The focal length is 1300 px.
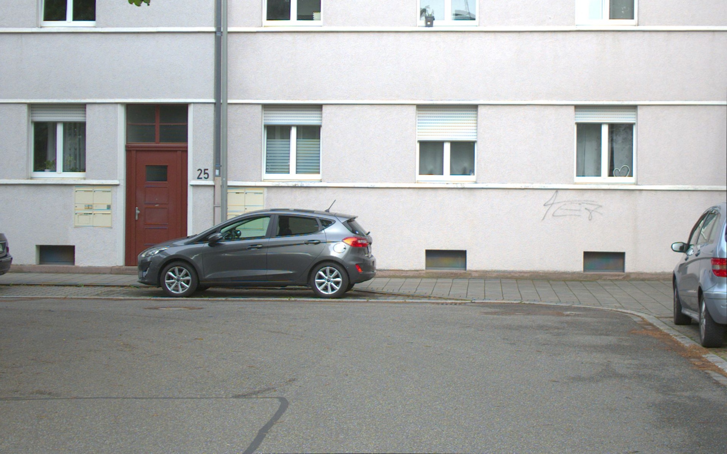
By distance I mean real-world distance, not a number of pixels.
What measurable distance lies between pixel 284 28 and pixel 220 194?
345 centimetres

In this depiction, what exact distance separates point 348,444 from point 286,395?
2002 mm

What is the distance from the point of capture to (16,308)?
18.3 metres

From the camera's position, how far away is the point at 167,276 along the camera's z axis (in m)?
21.4

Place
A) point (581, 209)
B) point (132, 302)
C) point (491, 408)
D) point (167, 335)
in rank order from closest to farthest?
point (491, 408) < point (167, 335) < point (132, 302) < point (581, 209)

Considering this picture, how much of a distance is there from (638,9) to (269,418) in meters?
18.0

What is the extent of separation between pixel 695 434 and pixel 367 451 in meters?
2.39

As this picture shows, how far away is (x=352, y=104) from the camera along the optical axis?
25209mm

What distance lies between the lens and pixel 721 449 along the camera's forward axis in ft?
27.2

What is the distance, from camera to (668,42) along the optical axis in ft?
80.8

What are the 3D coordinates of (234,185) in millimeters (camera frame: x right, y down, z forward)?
(-2339, -677, 24021)

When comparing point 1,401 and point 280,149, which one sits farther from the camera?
point 280,149

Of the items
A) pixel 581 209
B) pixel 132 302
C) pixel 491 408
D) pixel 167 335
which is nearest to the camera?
pixel 491 408

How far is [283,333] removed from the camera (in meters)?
14.9

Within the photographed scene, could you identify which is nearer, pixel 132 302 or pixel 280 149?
pixel 132 302

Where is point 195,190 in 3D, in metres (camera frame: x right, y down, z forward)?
(-3.29, -0.64, 25.72)

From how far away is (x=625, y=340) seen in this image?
14.9 metres

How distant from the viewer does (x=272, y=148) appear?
25.5 metres

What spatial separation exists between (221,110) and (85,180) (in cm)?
306

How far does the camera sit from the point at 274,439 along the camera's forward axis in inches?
328

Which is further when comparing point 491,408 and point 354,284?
point 354,284

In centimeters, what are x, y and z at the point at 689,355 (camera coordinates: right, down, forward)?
(342, 138, 1349)

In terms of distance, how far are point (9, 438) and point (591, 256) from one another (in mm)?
17628
